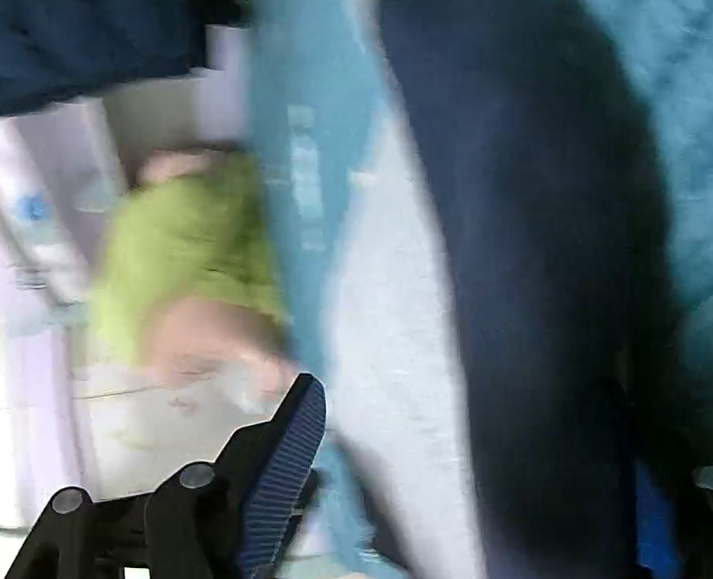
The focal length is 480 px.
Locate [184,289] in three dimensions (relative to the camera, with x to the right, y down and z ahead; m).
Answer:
(-0.437, 0.003, 1.159)

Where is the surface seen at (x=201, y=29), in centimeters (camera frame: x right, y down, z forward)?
(-29.1, -43.7, 72.0)

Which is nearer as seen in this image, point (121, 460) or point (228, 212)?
point (228, 212)

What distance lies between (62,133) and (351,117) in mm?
1154

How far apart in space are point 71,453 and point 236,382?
0.86m

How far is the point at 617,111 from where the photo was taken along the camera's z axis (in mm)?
115

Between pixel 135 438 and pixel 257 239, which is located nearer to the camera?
pixel 257 239

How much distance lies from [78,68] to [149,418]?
1.36 metres

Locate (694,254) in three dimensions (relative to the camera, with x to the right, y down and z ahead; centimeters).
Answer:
(8.6, -0.8, 10.1)

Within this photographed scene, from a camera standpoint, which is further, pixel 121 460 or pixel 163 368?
pixel 121 460

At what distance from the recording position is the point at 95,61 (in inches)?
26.71

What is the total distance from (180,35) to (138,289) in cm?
69.2

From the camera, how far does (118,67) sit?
2.301ft

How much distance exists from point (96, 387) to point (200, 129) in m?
1.10

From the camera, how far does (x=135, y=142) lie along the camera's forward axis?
127.9 centimetres

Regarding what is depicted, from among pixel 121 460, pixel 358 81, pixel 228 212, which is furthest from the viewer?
pixel 121 460

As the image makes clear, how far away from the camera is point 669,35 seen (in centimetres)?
9.0

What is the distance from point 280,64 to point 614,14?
0.69 metres

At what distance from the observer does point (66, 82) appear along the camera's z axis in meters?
0.69

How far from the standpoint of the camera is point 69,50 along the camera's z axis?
64.9cm

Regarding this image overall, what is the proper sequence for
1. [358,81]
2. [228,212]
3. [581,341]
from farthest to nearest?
[228,212]
[358,81]
[581,341]

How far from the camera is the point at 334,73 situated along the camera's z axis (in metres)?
0.41

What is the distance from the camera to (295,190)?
0.74 m
